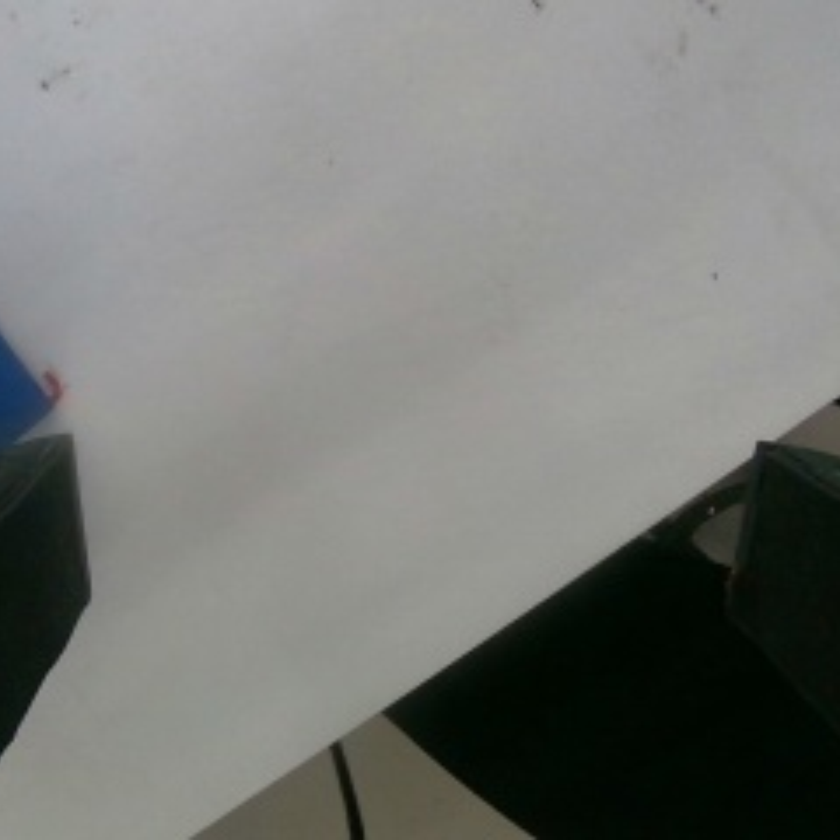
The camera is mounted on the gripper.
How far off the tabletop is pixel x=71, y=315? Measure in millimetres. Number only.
0
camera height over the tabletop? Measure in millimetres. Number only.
238
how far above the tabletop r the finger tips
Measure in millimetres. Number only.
127
